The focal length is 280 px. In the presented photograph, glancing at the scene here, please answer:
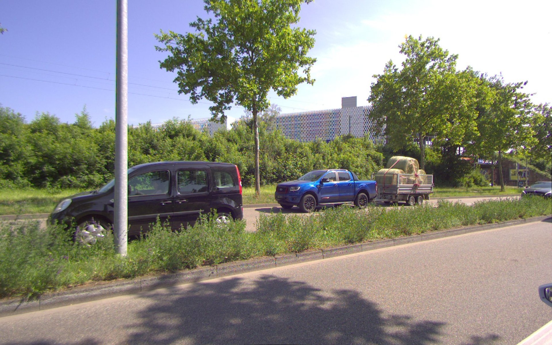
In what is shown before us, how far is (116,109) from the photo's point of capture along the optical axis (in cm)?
420

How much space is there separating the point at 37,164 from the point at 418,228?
2387 centimetres

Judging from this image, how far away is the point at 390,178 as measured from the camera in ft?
52.7

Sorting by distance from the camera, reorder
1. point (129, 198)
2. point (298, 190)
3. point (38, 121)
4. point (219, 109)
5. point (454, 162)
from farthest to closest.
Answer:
point (454, 162) > point (38, 121) > point (219, 109) > point (298, 190) > point (129, 198)

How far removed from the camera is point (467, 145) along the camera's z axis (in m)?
31.8

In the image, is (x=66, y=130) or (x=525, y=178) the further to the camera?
(x=525, y=178)

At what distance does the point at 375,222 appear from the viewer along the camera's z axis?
686 cm

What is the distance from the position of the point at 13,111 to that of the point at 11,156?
6.11 m

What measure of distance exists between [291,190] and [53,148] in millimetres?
18277

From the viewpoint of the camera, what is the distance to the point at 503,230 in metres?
8.00

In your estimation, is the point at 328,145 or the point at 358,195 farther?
the point at 328,145

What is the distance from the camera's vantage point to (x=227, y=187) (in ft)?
27.8

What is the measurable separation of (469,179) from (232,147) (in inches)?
1595

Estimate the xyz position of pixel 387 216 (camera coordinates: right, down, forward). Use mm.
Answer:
(2721, 1011, 7070)

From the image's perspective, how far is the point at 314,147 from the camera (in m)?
36.1

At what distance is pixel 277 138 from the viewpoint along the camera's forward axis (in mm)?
34829

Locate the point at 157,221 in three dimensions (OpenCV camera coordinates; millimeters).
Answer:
(-2711, 1011, 6365)

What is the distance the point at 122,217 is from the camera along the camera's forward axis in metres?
4.31

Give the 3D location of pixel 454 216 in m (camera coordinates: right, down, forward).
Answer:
(5.22, 1.18, 8.35)

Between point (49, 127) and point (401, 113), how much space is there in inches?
1092

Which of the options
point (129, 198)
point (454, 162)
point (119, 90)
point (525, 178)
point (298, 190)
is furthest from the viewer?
point (525, 178)

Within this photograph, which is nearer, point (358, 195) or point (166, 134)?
point (358, 195)

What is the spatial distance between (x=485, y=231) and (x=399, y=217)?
8.94ft
